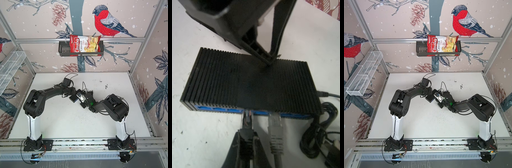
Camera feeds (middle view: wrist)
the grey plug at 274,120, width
To fit around the grey plug at 274,120, the fingers should spread 0.014 m.
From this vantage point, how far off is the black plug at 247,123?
Looking through the camera, the black plug at 247,123 is about 0.090 m away.
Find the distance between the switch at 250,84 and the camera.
The distance between the lens and the switch at 250,84 is 0.104 m.
